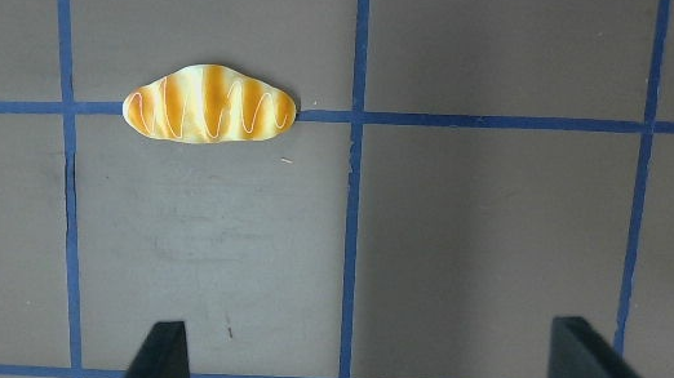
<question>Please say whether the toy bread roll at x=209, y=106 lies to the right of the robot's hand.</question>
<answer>No.</answer>
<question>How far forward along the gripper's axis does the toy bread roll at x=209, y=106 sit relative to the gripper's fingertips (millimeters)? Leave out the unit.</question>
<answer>340</answer>
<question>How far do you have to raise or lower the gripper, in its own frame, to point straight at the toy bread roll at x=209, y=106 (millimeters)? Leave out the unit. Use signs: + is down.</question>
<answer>-33</answer>
